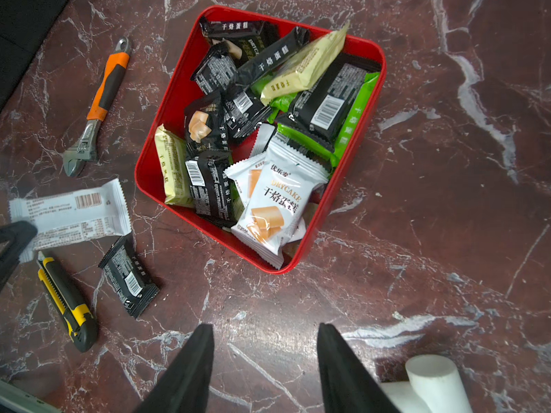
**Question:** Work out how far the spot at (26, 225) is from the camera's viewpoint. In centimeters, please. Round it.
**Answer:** around 19 centimeters

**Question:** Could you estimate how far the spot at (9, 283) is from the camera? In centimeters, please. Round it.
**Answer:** around 36 centimeters

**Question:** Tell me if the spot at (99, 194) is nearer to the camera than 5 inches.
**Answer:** nope

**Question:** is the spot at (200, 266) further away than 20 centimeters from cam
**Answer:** yep

